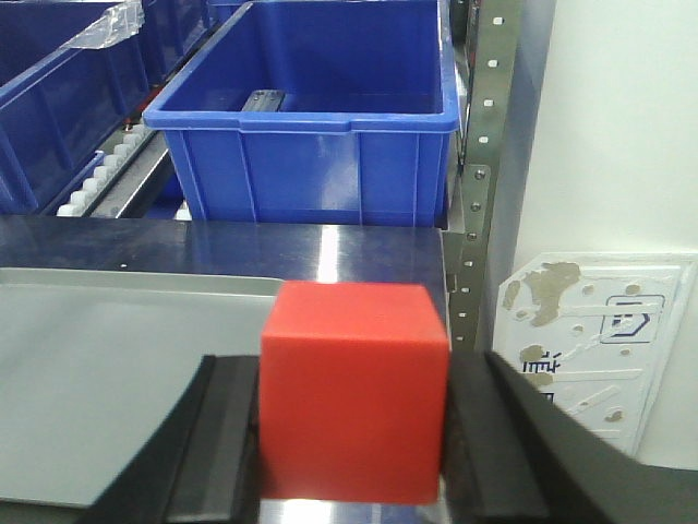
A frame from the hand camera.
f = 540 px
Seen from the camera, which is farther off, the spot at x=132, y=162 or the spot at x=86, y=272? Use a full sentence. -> Of the pair the spot at x=132, y=162 and the spot at x=86, y=272, the one farther out is the spot at x=132, y=162.
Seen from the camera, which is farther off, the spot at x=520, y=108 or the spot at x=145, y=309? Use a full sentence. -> Of the pair the spot at x=520, y=108 and the spot at x=145, y=309, the one farther out is the spot at x=520, y=108.
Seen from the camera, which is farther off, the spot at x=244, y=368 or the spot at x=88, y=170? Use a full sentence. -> Of the pair the spot at x=244, y=368 and the spot at x=88, y=170, the one farther out is the spot at x=88, y=170.
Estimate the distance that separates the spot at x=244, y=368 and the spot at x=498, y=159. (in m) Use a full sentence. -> Measured in 3D, the distance from the spot at x=244, y=368 to the spot at x=498, y=159 is 0.691 meters.
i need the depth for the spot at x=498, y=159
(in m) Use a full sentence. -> From the lens, the spot at x=498, y=159 is about 0.747 meters away.
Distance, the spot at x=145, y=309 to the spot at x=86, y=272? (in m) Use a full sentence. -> The Euclidean distance from the spot at x=145, y=309 to the spot at x=86, y=272 measures 0.085 meters.
